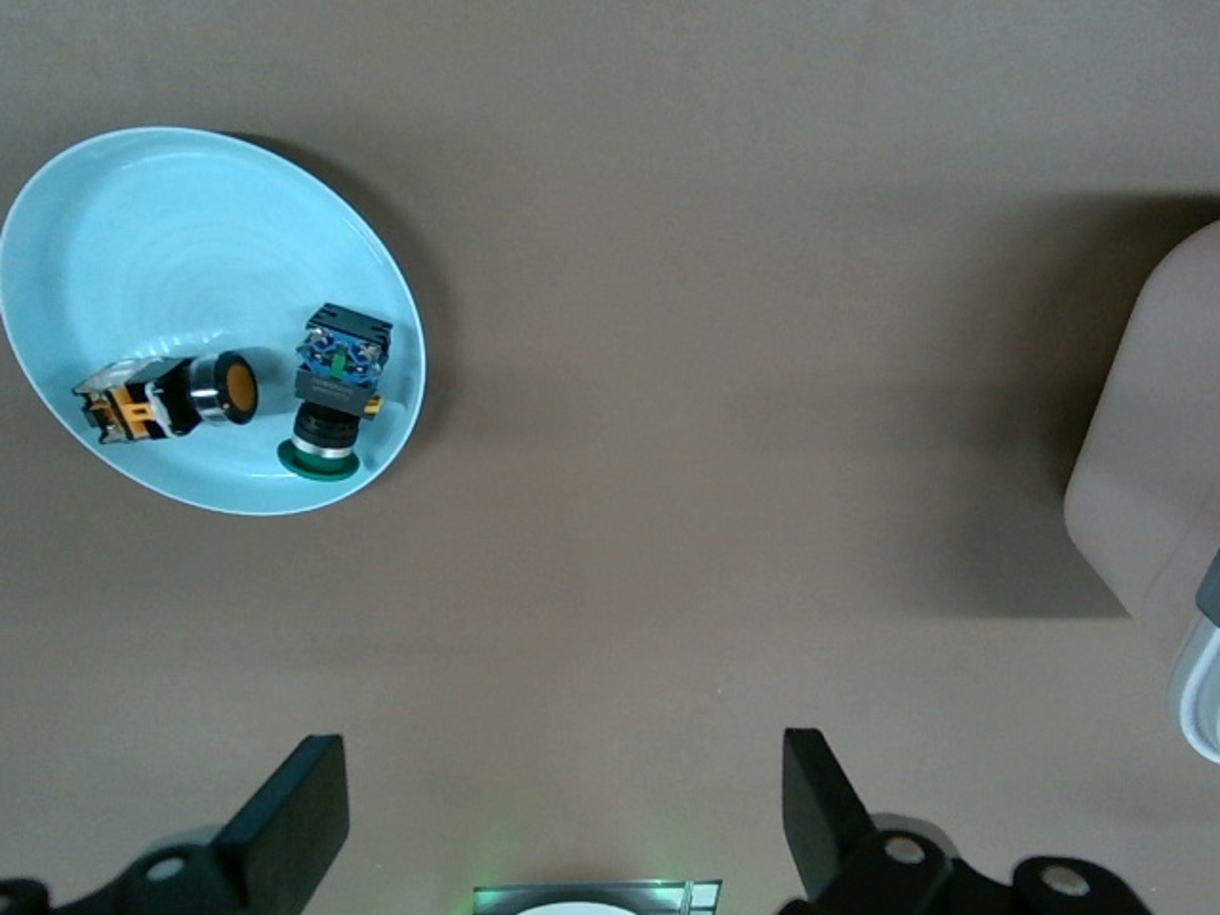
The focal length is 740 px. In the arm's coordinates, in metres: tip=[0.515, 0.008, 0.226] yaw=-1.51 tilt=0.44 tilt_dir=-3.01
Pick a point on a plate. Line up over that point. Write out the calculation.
Plate: pixel (159, 239)
Where the gripper would land: (578, 356)
Error right in the image: about -0.186 m
Error up in the image: about 0.063 m
Image right, in the arm's axes = (cos(yaw), sin(yaw)) = (cos(-1.51), sin(-1.51)) = (0.061, -0.998)
Image up, in the arm's axes = (-sin(yaw), cos(yaw)) = (0.998, 0.061)
Move = error right * image right + error up * image up = -0.186 * (0.061, -0.998) + 0.063 * (0.998, 0.061) = (0.052, 0.189) m
New position = tip + move = (0.515, 0.008) + (0.052, 0.189) = (0.567, 0.197) m
Distance to move = sqrt(0.052^2 + 0.189^2) = 0.196 m
Lined up to begin with (within 0.02 m)? 0.196 >= 0.02, so no
